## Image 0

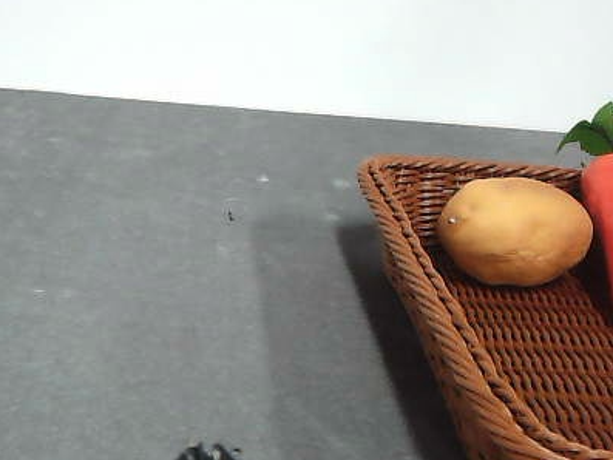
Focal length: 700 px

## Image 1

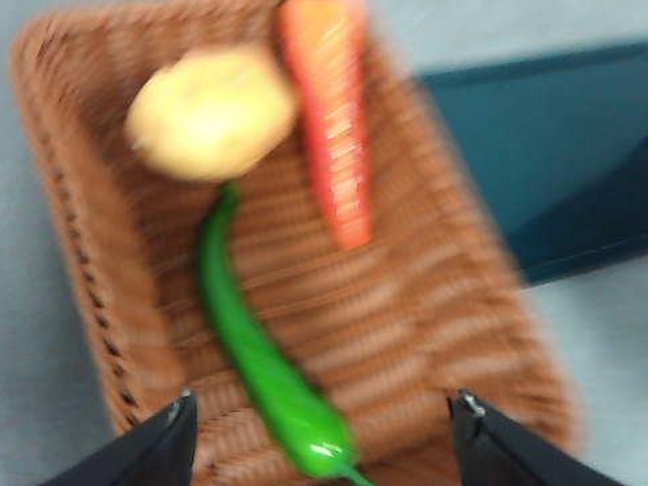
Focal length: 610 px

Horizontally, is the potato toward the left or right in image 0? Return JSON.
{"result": "right"}
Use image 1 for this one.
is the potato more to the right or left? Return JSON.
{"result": "left"}
